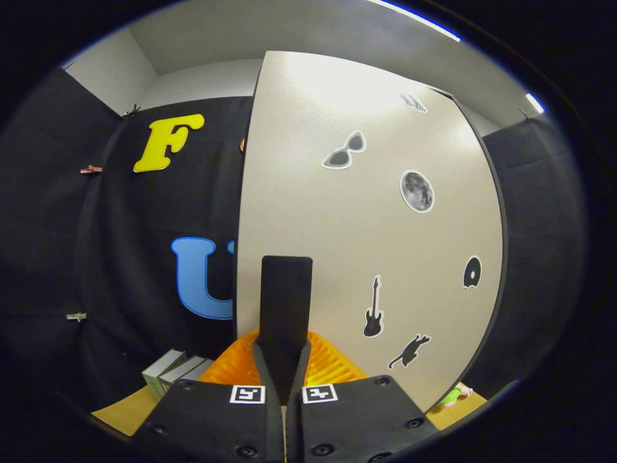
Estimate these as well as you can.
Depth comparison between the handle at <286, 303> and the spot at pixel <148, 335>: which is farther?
the spot at pixel <148, 335>
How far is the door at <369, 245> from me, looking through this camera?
16.1 cm
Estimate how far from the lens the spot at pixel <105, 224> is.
57.0 cm
